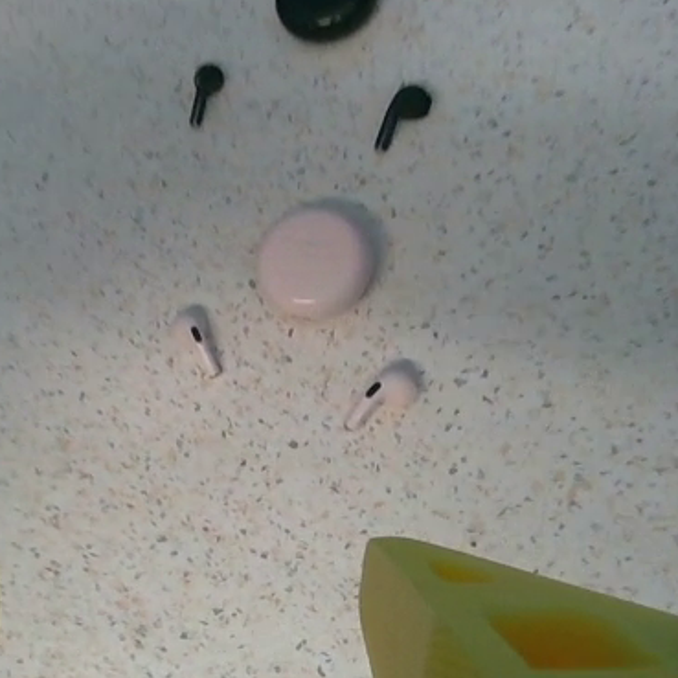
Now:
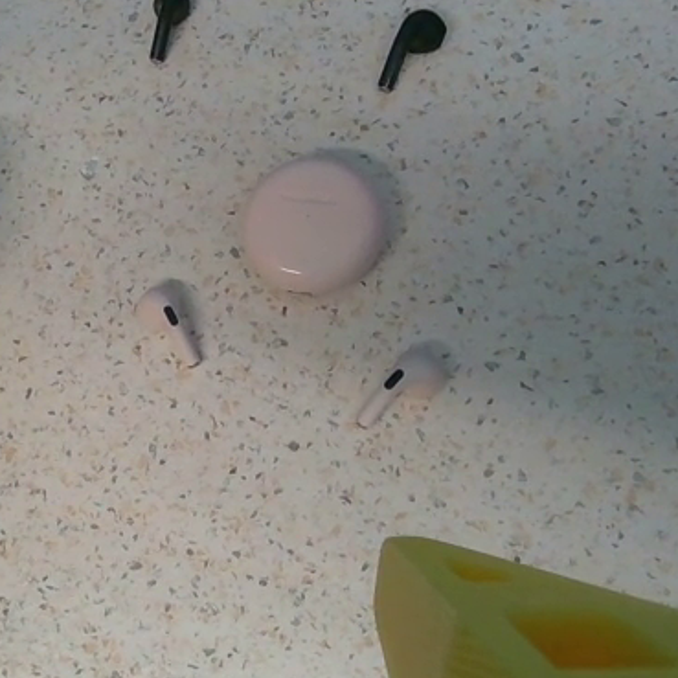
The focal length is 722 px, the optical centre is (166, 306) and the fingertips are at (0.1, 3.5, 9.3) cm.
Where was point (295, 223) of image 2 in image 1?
[298, 260]
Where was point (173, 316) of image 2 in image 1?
[198, 335]
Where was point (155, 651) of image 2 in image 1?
[174, 609]
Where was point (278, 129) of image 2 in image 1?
[292, 182]
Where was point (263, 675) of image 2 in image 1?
[261, 632]
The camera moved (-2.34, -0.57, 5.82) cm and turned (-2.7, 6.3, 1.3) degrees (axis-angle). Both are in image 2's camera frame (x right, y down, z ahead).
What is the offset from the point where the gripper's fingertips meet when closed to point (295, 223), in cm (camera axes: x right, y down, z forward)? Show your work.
Same point in image 1: (298, 260)
Lens distortion: small
Corrected for the turn = (298, 260) rotated by (2.7, -6.3, -1.3) degrees = (216, 224)
Shift in x = 216 - 295 = -79 px
Pixels from centre = 216 - 166 = 50 px
Depth = (focal length * move right - pixels from centre * move ahead) / shift = (722 * (-2.34) - 50 * 5.82) / (-79) = (-1689.48 - 291) / (-79) = -1980.48 / (-79) = 25.1 cm
Right of the camera = (x - centre x) * depth / focal length = (295 - 166) * 25.1 / 722 = 4.5 cm
Down from the camera = (y - centre y) * depth / focal length = (223 - 306) * 25.1 / 722 = -2.9 cm
Offset = (right, down, depth) - fingertips = (4.5, -2.9, 25.1) - (0.1, 3.5, 9.3) = (4.4, -6.4, 15.8) cm
Between the fingers? no
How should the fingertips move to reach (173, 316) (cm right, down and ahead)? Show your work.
Same point in image 1: (198, 335)
Lens distortion: small
Corrected for the turn = (198, 335) rotated by (2.7, -6.3, -1.3) degrees = (119, 301)
Shift in x = 119 - 173 = -54 px
Pixels from centre = 119 - 166 = -47 px
Depth = (focal length * move right - pixels from centre * move ahead) / shift = (722 * (-2.34) - (-47) * 5.82) / (-54) = (-1689.48 - (-273.54)) / (-54) = -1415.94 / (-54) = 26.2 cm
Right of the camera = (x - centre x) * depth / focal length = (173 - 166) * 26.2 / 722 = 0.3 cm
Down from the camera = (y - centre y) * depth / focal length = (316 - 306) * 26.2 / 722 = 0.4 cm
Offset = (right, down, depth) - fingertips = (0.3, 0.4, 26.2) - (0.1, 3.5, 9.3) = (0.2, -3.1, 16.9) cm
Between the fingers? no
